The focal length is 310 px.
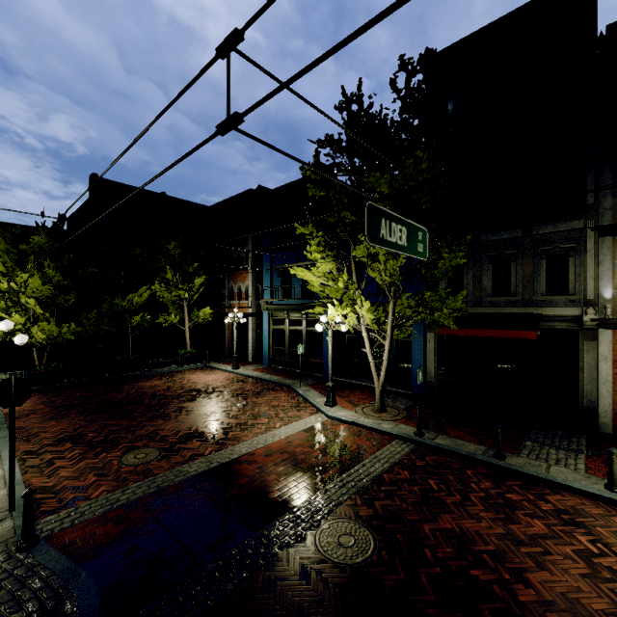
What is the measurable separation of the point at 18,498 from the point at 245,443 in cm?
470

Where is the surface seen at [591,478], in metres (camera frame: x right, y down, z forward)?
(6.14, 3.69, 6.69)

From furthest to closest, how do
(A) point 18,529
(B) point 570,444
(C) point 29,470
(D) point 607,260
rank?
(D) point 607,260 → (B) point 570,444 → (C) point 29,470 → (A) point 18,529

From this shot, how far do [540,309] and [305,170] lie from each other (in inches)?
356

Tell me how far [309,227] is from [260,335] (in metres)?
12.5

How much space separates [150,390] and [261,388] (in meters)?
5.11

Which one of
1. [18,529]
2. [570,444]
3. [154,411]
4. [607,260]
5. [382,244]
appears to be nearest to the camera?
[382,244]

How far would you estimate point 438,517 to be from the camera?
567cm

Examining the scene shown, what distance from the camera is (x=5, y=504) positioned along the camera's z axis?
19.0 feet

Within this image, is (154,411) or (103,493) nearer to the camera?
(103,493)

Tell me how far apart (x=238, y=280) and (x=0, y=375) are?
16182 mm

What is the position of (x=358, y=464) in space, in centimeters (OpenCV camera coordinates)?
(122, 382, 758)

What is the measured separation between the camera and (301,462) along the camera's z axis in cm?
767

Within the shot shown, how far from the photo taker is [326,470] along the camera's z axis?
7.26m

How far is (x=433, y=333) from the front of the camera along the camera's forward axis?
1303cm

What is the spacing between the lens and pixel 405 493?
6406 mm

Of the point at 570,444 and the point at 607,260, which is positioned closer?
the point at 570,444

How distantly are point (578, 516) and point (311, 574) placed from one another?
16.7ft

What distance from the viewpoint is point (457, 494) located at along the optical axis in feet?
20.9

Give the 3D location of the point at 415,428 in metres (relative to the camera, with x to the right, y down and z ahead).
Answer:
(3.28, 3.69, 9.48)

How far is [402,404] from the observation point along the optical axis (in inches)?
467

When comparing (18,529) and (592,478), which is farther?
(592,478)

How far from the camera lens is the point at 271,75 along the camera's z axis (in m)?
2.38
